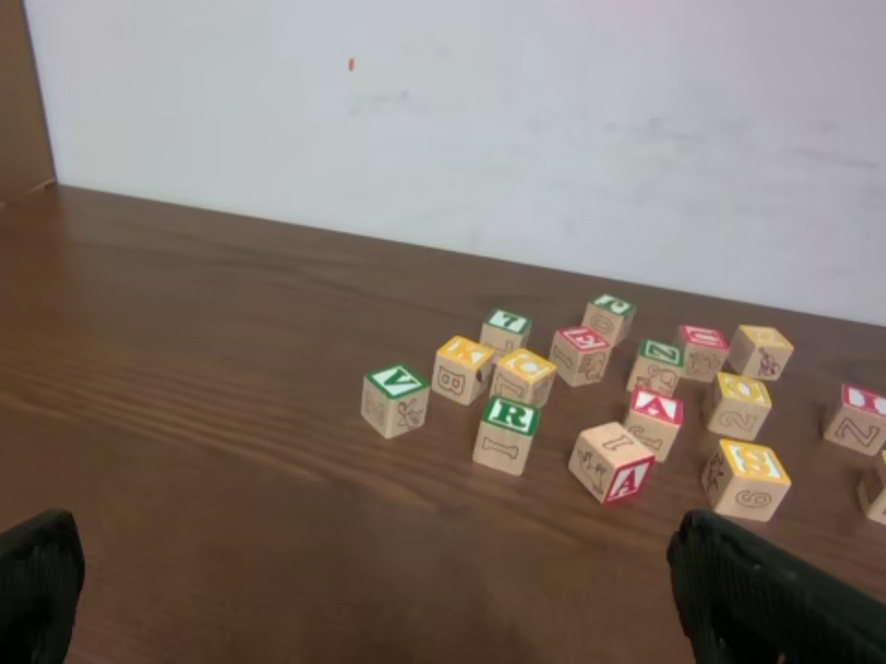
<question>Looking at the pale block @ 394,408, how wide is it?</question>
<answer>4.2 cm.</answer>
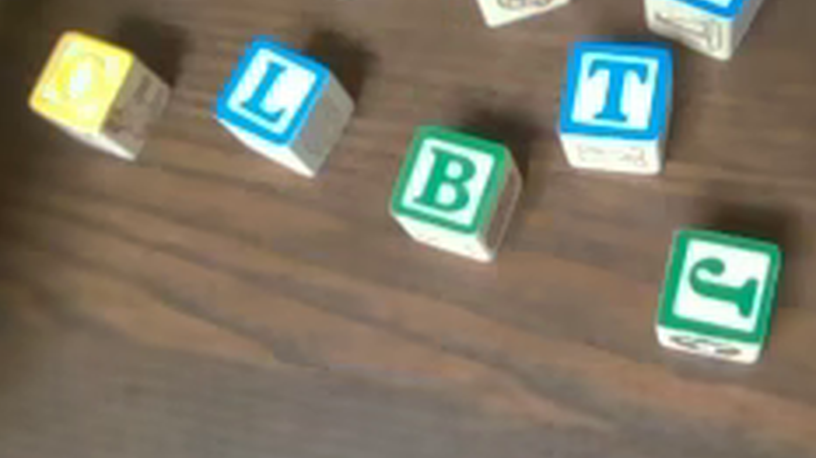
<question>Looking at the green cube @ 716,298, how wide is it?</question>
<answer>3.1 cm.</answer>
